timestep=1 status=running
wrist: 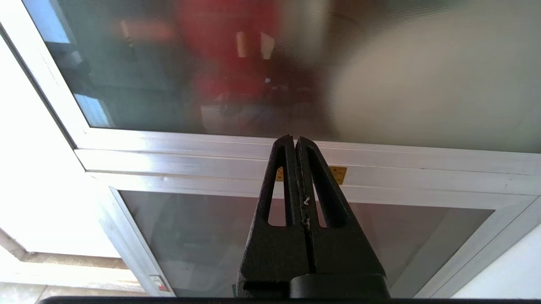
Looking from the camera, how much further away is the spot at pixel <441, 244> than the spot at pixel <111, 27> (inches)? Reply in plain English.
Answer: My estimate is 7.4 inches.
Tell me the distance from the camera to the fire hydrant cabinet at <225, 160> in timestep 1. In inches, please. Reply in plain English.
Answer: 13.6 inches.
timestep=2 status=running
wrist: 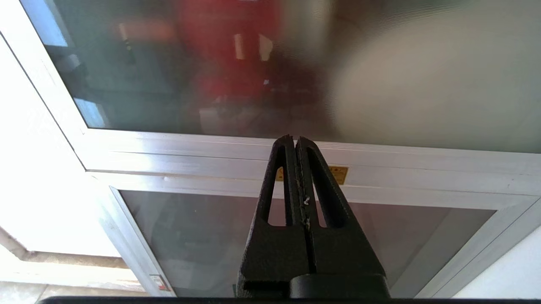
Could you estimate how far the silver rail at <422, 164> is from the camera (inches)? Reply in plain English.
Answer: The depth is 12.9 inches.
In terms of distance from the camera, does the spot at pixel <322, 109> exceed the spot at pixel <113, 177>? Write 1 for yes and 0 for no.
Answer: 0
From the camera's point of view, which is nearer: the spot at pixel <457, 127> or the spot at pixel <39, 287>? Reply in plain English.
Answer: The spot at pixel <457, 127>.
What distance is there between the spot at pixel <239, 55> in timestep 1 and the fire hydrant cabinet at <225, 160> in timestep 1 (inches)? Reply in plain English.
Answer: ~5.4 inches
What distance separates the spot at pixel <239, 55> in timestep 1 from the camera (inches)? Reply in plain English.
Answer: About 10.3 inches from the camera.
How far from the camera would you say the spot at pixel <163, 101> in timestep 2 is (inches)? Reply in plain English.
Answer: It's 11.9 inches away.
